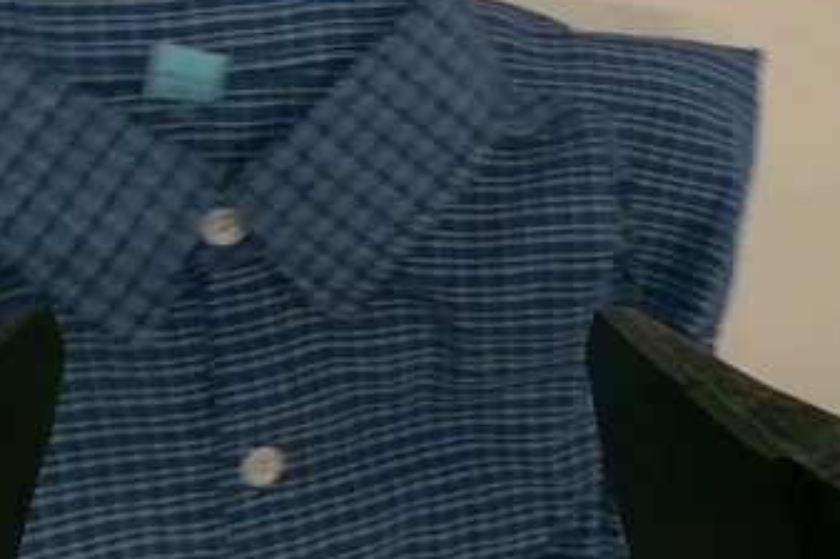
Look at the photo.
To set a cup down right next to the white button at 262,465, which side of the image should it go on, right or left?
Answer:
left
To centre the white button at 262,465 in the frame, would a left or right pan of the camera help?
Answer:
left
